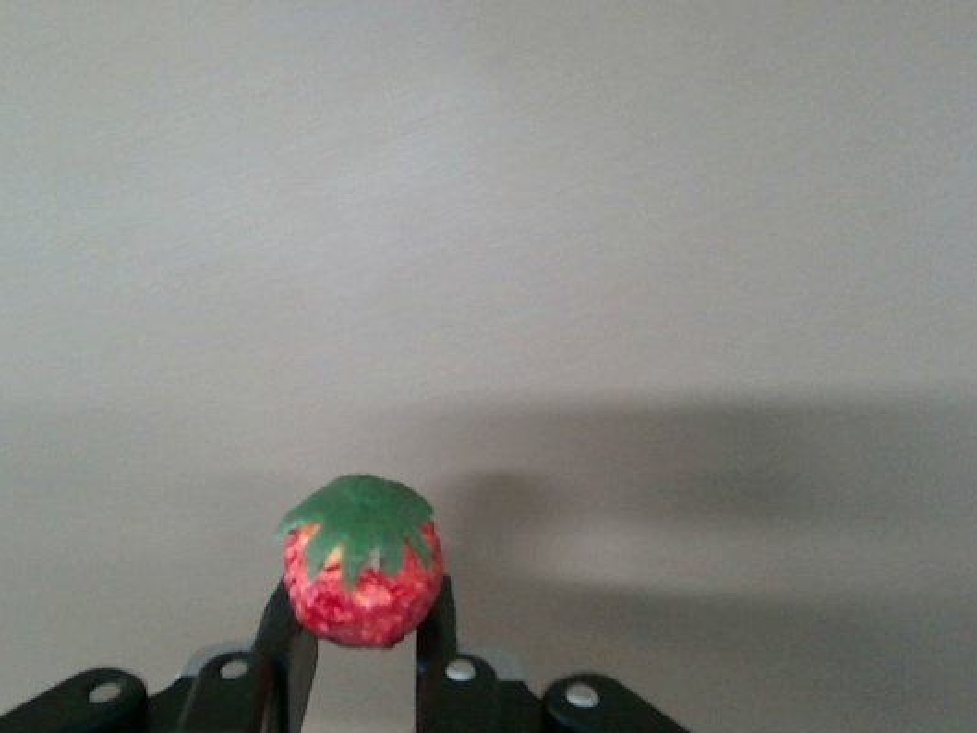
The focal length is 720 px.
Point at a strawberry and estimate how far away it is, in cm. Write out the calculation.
Location: (364, 571)
Endpoints: (355, 474), (368, 647)
Size in pixels = √((368 - 355)² + (647 - 474)²) = 173 px
Actual size ≈ 3.5 cm
Depth = focal length · actual size / size in pixels = 720 · 3.5 / 173 = 14.6 cm
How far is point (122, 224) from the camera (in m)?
0.203
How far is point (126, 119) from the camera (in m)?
0.201
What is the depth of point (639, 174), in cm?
18.0
